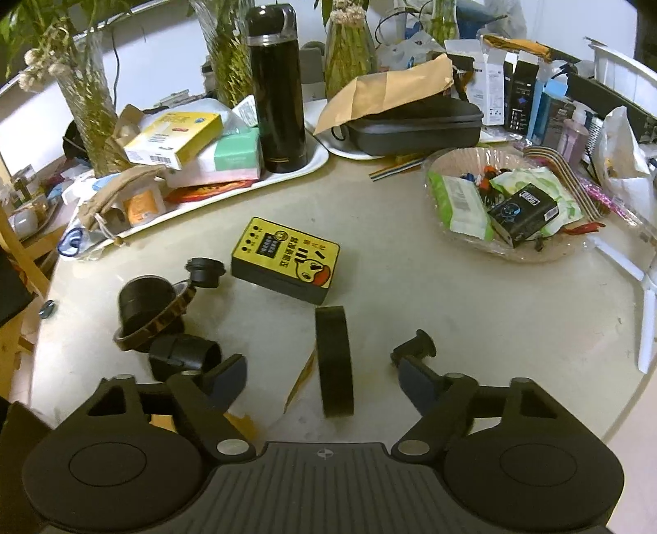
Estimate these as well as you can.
Distance, the black cylinder located at x=184, y=353 to the point at x=160, y=125?
Options: 15.9cm | 34.2cm
Answer: 34.2cm
Tell me if the yellow-topped box located at x=287, y=263 is beyond 17cm from the camera.
Options: No | Yes
Answer: Yes
Let me know the depth of the table located at x=472, y=312.
Options: 167.4cm | 89.4cm | 25.5cm | 47.8cm
Answer: 25.5cm
In this picture, how far from the camera is the point at x=113, y=258?
Options: 62.8cm | 33.5cm | 17.9cm
Answer: 33.5cm
